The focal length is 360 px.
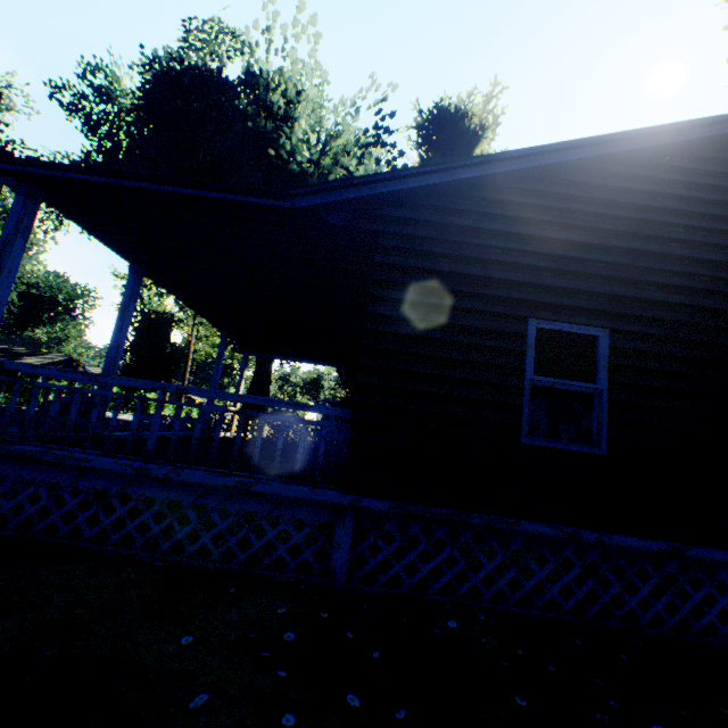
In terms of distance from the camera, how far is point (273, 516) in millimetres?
6980

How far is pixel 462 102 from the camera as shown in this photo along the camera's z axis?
21156 millimetres

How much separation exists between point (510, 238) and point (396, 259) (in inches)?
62.5

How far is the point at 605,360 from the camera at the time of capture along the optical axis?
15.2 ft

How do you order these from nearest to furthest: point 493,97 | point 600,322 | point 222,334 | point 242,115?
point 600,322 < point 222,334 < point 493,97 < point 242,115

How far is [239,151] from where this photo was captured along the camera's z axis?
21.6 metres

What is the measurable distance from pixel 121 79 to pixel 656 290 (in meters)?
38.6

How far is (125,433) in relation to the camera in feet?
25.7

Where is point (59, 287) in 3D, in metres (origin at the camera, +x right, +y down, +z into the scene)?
(-39.63, -10.00, 47.41)

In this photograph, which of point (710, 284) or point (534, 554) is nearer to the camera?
point (534, 554)

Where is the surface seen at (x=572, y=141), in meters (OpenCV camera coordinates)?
(2.60, -2.77, 4.54)

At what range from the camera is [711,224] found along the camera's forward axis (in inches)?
198

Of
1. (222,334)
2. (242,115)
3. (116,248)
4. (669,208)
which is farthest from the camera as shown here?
(242,115)

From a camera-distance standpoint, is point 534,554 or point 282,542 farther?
point 282,542

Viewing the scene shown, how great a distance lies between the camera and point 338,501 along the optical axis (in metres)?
4.19

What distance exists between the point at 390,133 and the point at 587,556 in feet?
64.2

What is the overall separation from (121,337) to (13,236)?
261 centimetres

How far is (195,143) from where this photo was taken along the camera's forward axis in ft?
67.5

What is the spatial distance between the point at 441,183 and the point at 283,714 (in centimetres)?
521

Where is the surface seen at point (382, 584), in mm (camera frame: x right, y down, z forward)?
(235, 2754, 4555)

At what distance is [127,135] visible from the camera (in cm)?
2602

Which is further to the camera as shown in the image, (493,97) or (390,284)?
(493,97)

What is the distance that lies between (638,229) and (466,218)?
236 cm
